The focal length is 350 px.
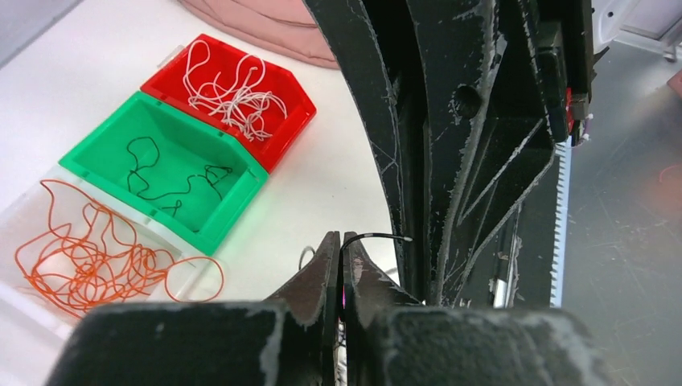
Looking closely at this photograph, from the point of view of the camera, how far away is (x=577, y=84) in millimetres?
120

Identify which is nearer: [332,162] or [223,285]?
[223,285]

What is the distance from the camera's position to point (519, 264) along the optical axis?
1.417 ft

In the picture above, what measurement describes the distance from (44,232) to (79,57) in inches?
12.37

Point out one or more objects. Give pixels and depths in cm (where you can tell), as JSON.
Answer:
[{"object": "black wire", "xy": [167, 195]}, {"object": "red plastic bin", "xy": [281, 140], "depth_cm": 44.6}, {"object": "clear plastic tray", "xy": [48, 201]}, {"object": "green plastic bin", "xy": [201, 232], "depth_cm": 37.2}]

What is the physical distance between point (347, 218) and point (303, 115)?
15.1cm

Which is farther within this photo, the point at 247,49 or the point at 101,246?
the point at 247,49

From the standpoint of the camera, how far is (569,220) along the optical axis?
46.7cm

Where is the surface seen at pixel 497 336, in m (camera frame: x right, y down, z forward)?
(0.014, 0.013, 0.032)

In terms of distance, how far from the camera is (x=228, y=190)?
0.44 metres

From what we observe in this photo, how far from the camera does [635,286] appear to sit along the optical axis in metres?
0.43

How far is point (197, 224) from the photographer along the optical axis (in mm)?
420

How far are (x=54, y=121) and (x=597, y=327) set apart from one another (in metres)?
0.75

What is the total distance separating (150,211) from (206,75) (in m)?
0.23

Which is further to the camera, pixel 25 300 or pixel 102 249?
pixel 102 249

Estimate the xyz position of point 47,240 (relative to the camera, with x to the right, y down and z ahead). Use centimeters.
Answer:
(-32.2, 4.9, 36.9)

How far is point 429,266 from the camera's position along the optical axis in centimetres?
12.0

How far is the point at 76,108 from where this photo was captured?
0.49 metres
